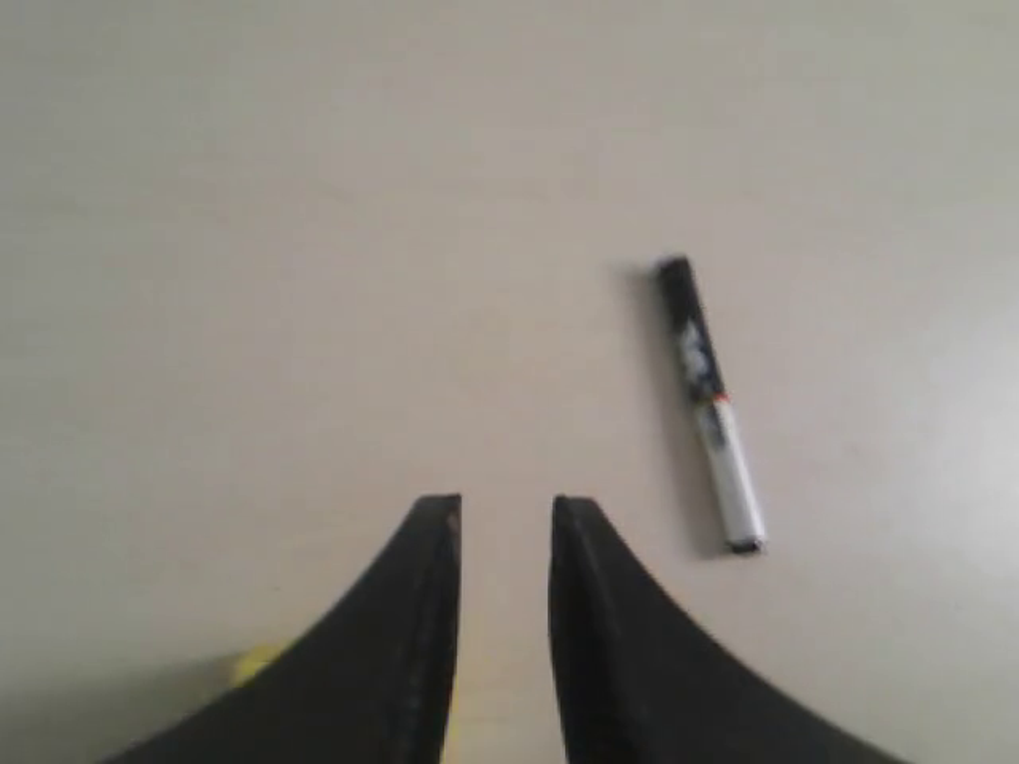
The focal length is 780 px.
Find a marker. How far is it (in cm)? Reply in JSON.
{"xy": [706, 389], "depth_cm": 35.6}
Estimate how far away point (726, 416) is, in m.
0.356
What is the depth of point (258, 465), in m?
0.307
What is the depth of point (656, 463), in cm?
34.8
